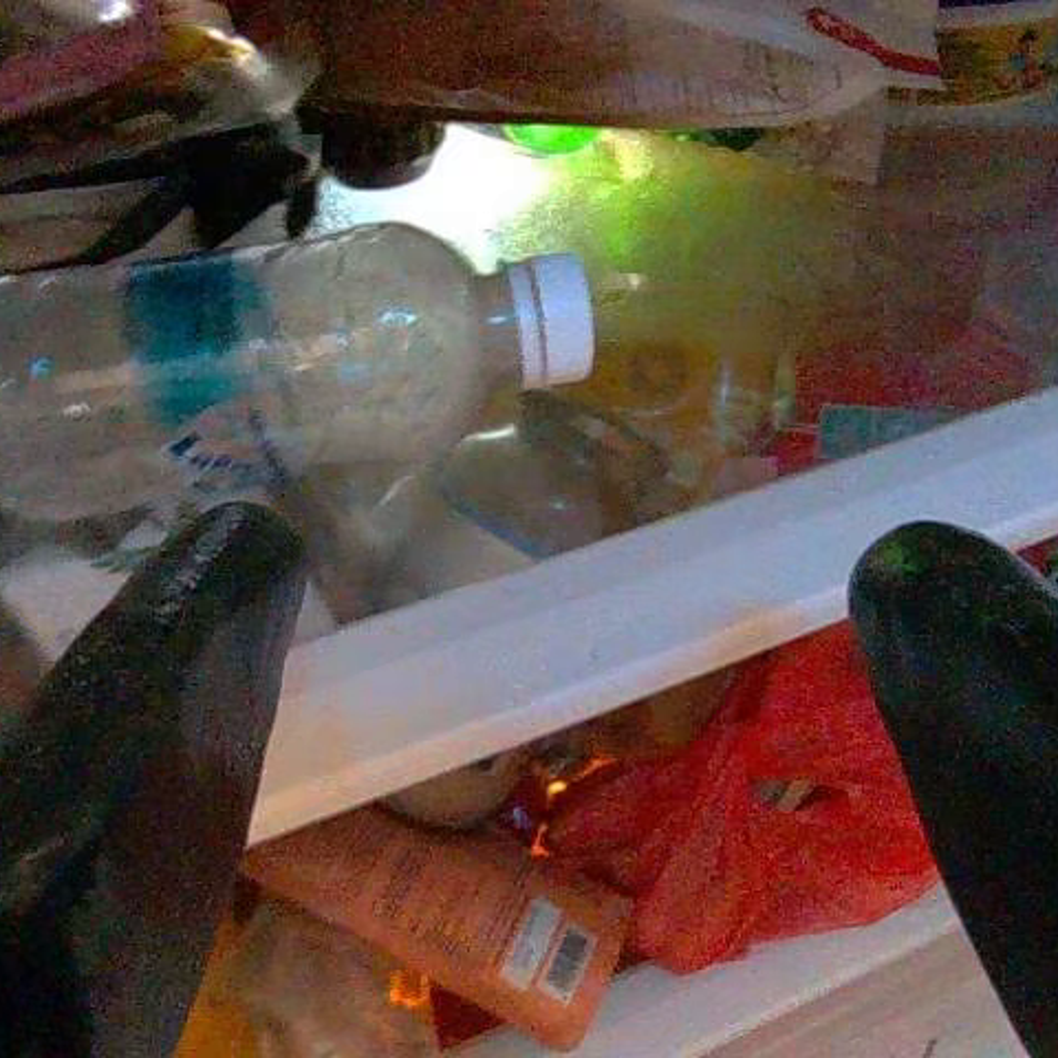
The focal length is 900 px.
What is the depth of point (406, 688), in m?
0.15
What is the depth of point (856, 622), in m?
0.10
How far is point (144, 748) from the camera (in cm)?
6.5
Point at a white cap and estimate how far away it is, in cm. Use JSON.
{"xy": [549, 287], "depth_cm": 17.5}
